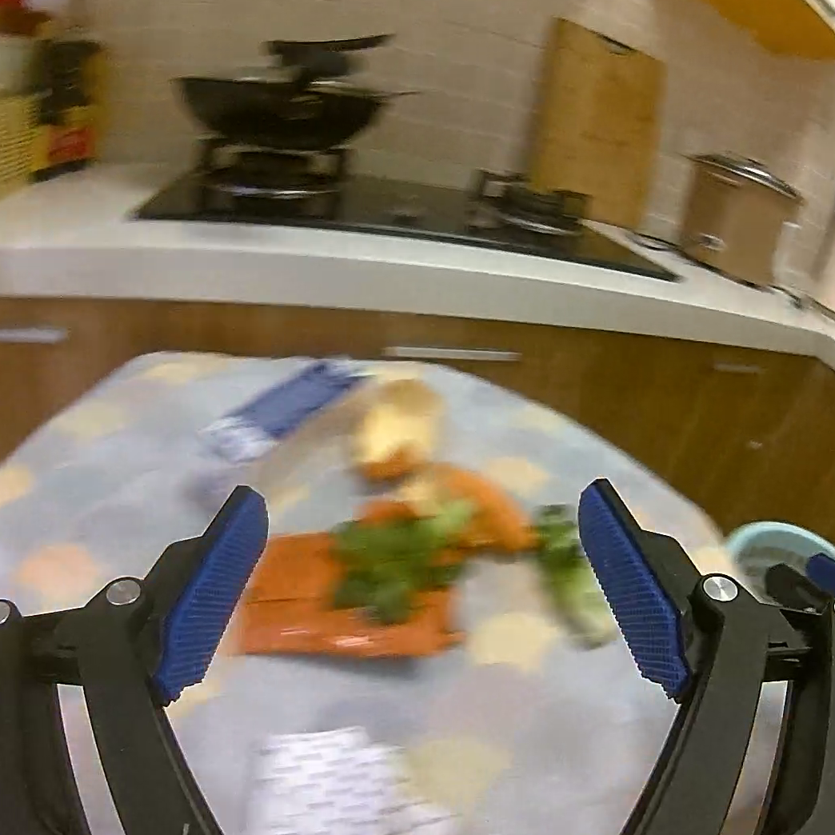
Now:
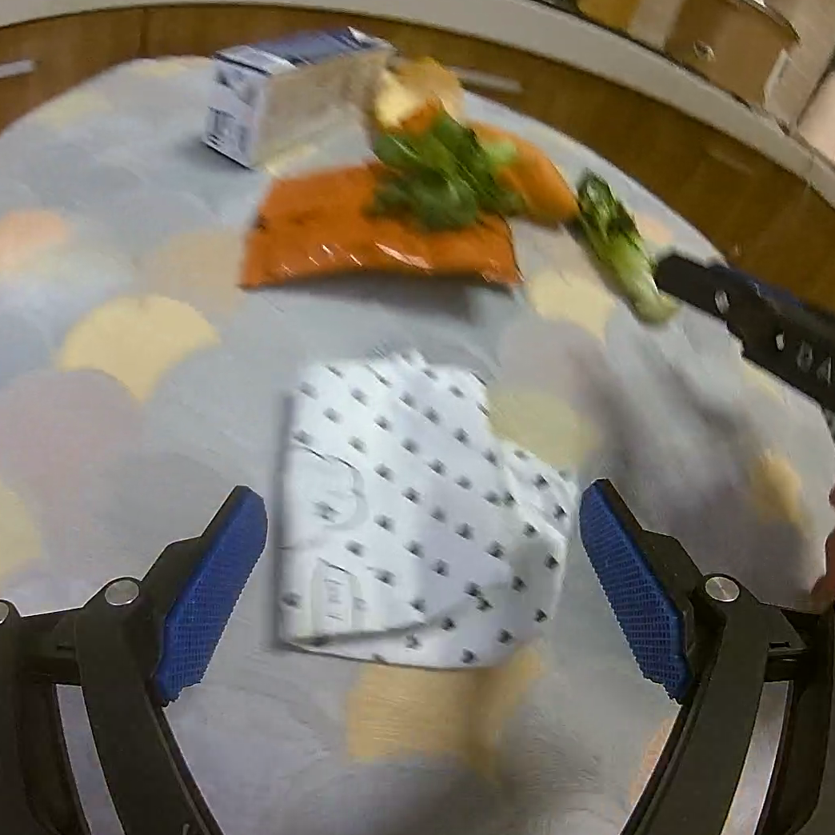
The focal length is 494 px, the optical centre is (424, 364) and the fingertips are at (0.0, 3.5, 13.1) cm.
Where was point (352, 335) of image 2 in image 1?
[315, 703]
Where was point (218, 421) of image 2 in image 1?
[214, 757]
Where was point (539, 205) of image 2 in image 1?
[495, 544]
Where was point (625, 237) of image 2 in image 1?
[571, 571]
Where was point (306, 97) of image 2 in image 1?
[294, 451]
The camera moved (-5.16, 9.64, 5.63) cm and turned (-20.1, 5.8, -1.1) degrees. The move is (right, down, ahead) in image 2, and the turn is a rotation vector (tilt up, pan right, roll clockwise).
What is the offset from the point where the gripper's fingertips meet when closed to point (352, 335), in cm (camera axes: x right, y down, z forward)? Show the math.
Same point in image 1: (315, 703)
Lens distortion: too large to triangulate
Depth ≈ 18.0 cm
Right of the camera = (x - centre x) * depth / focal length = (352 - 424) * 18.0 / 494 = -2.6 cm
Down from the camera = (y - centre y) * depth / focal length = (335 - 364) * 18.0 / 494 = -1.1 cm
From the fingertips = (right, down, depth) - fingertips = (-2.6, -1.1, 18.0) - (0.0, 3.5, 13.1) = (-2.6, -4.6, 4.9) cm
Between the fingers? no
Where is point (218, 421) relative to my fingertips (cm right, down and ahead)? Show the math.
Same point in image 1: (214, 757)
Lens distortion: too large to triangulate
Depth ≈ 14.3 cm
Right of the camera ≈ -6.4 cm
Down from the camera ≈ 1.8 cm
From the fingertips = (right, down, depth) - fingertips = (-6.4, 1.8, 14.3) - (0.0, 3.5, 13.1) = (-6.4, -1.7, 1.2) cm
Between the fingers? no
